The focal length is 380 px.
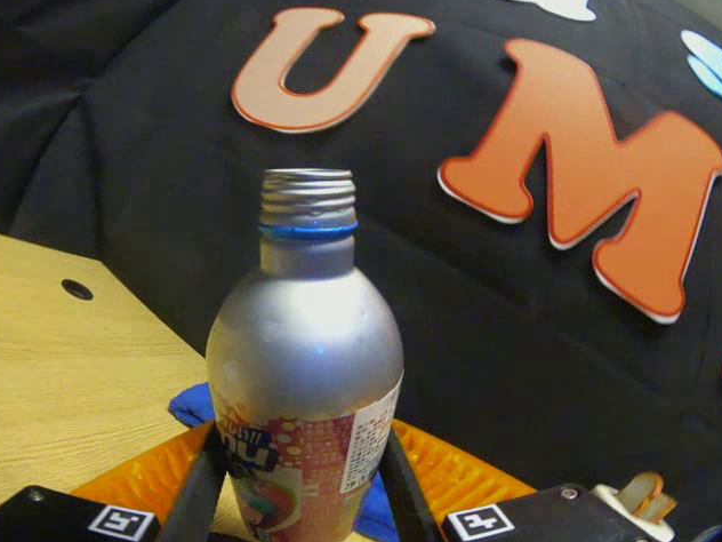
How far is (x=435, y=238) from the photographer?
415 mm

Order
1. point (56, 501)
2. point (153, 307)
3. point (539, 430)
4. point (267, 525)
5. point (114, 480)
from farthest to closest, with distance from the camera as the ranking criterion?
point (153, 307) → point (539, 430) → point (267, 525) → point (114, 480) → point (56, 501)

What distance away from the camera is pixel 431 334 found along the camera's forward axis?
40.8 centimetres

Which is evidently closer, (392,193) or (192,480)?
(192,480)

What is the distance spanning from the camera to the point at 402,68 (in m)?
0.46

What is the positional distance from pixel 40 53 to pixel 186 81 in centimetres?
38.6

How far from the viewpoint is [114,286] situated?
522 mm

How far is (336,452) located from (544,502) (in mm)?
63

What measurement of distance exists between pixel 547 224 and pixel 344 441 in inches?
14.78

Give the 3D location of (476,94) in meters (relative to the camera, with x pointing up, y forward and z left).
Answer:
(0.261, 0.421, -0.164)

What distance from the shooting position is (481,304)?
0.40 metres

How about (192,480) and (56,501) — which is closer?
(56,501)

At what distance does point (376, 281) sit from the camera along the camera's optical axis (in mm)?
430

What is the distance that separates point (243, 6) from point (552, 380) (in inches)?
37.22

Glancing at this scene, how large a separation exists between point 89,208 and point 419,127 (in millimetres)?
625

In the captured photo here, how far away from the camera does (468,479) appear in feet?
0.32

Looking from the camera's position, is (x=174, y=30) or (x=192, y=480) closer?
(x=192, y=480)

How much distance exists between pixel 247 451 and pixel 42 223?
2.677 feet

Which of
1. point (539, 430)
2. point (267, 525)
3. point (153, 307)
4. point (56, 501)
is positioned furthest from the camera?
point (153, 307)

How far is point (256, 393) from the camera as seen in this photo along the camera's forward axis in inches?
3.42

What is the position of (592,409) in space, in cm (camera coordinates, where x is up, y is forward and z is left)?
(-17.9, 34.0, -28.1)

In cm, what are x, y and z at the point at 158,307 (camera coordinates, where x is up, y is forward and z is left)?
(-6.6, 51.3, 31.6)

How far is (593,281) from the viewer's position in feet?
1.17
